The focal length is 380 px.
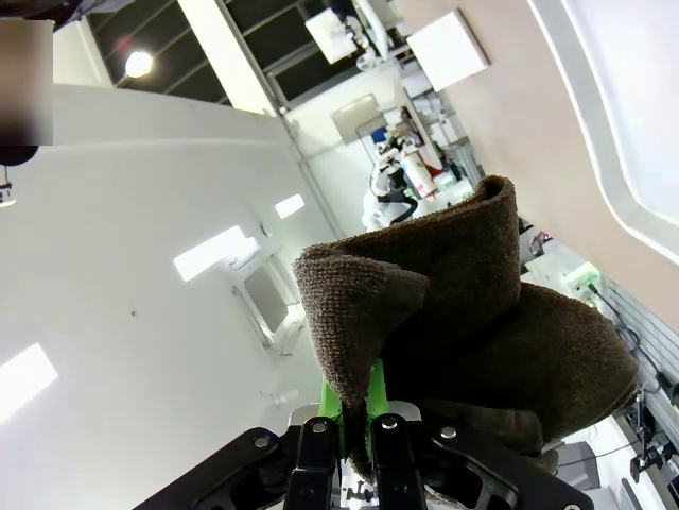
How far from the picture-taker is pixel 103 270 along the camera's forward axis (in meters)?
1.84

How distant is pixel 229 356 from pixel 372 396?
2.62 m

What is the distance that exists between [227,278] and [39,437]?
1.94 meters

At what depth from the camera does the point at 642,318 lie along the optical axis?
60.3cm

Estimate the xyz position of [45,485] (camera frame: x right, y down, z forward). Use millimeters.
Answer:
(-1199, 906, 1047)

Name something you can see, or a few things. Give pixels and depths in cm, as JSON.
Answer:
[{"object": "cloth", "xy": [467, 330], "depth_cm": 14.1}]

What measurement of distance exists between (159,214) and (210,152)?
128.0 cm

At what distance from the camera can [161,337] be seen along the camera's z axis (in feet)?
6.77

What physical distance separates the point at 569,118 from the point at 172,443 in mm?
2141

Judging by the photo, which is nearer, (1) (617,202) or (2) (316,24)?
(1) (617,202)

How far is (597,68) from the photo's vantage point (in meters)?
0.25

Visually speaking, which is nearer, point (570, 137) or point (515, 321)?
point (515, 321)

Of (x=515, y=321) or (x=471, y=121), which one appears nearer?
(x=515, y=321)

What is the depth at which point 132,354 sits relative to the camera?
1.81 metres

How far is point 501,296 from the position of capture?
0.455 ft

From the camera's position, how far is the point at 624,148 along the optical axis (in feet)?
0.89

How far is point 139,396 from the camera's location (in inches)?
68.29

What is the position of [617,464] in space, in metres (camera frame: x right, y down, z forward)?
(0.707, 0.510, 0.695)
